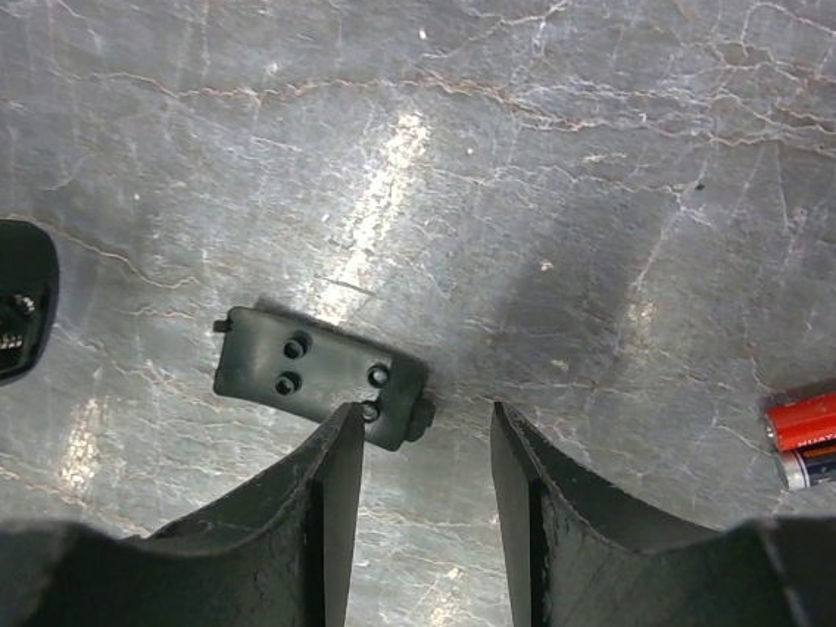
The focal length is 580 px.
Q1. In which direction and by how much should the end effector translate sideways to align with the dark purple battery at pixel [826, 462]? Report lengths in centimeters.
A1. Right: 9.5 centimeters.

